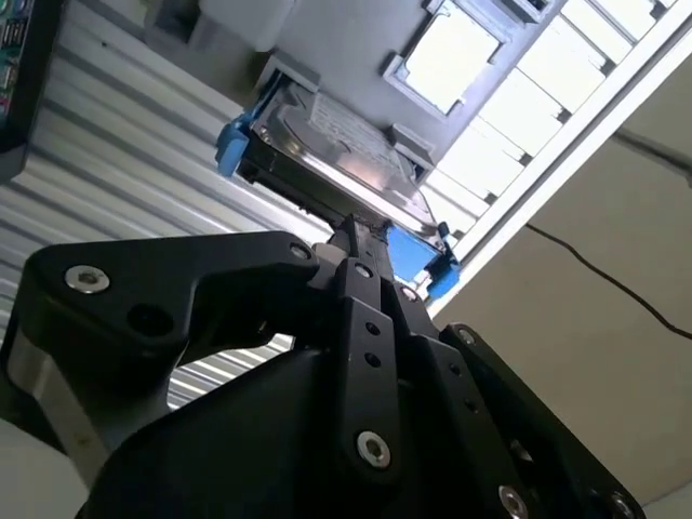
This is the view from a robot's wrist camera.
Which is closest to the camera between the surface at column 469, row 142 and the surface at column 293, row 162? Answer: The surface at column 293, row 162
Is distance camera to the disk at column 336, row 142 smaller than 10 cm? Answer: No
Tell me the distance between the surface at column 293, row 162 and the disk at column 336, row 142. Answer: About 4.1 cm
